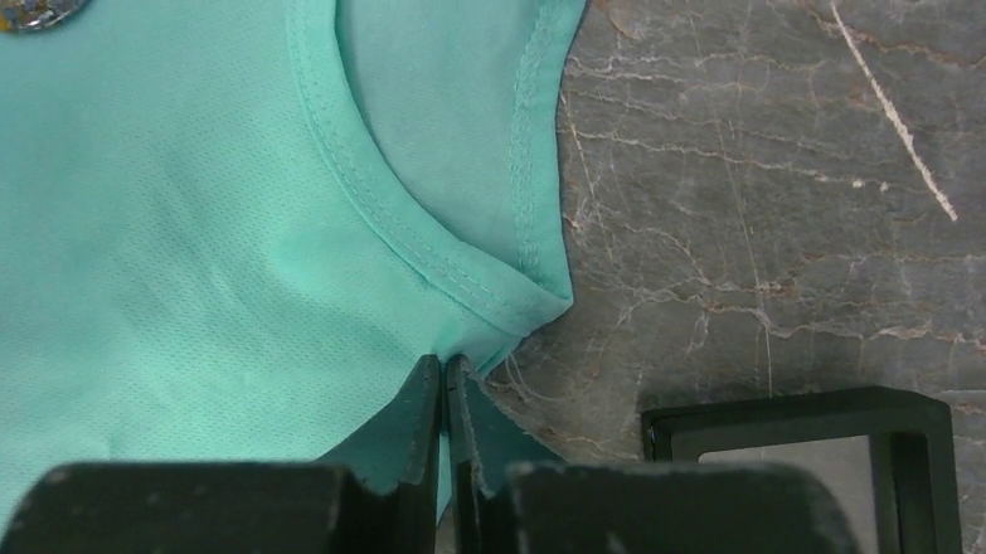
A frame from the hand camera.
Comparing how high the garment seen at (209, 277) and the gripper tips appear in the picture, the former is higher.
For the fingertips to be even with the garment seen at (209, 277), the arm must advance 1.7 centimeters.
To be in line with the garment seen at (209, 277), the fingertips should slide 6.3 centimeters left.
